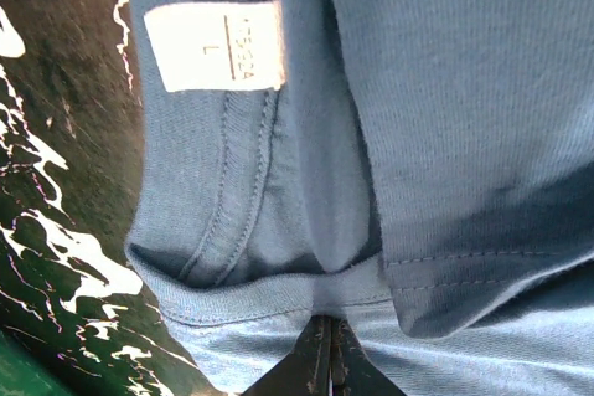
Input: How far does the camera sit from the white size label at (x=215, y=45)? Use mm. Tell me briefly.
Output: The white size label at (x=215, y=45) is at a depth of 79 mm.
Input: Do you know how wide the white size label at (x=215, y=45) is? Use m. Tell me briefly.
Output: The white size label at (x=215, y=45) has a width of 0.015 m.
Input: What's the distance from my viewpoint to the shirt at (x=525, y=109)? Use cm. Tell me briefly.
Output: The depth of the shirt at (x=525, y=109) is 8.0 cm.
